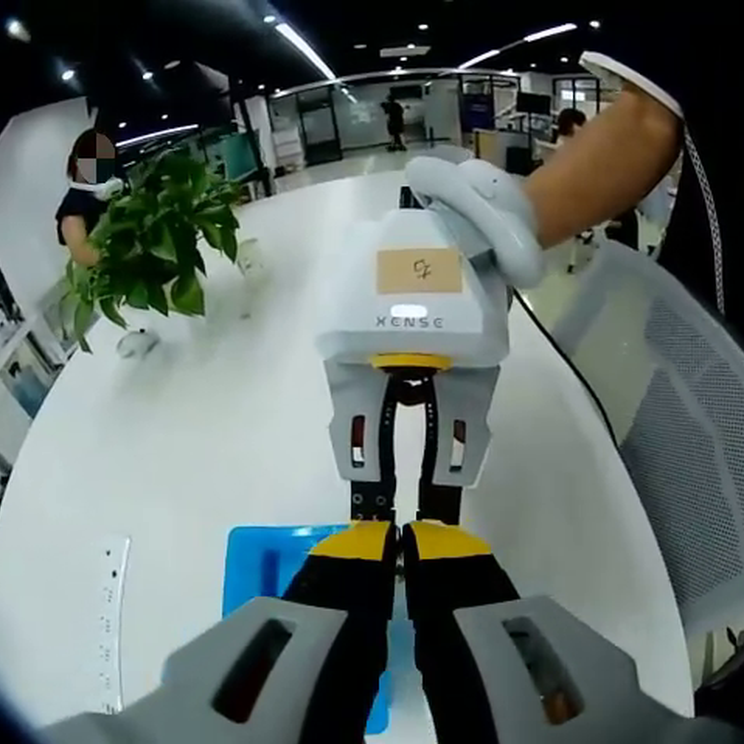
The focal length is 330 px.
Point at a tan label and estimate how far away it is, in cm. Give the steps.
Location: (407, 271)
Endpoints: (377, 272), (460, 270)
Span in pixels = sqrt((460 - 377)^2 + (272 - 270)^2) = 83 px
Physical span: about 2.5 cm
Depth = focal length * physical span / span in pixels = 330 * 2.5 / 83 = 9.9 cm
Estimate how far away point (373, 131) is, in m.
5.047
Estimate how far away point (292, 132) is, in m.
4.907
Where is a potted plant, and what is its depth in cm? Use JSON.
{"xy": [148, 267], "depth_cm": 37.9}
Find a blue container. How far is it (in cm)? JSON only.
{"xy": [264, 555], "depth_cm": 25.0}
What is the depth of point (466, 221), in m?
0.099
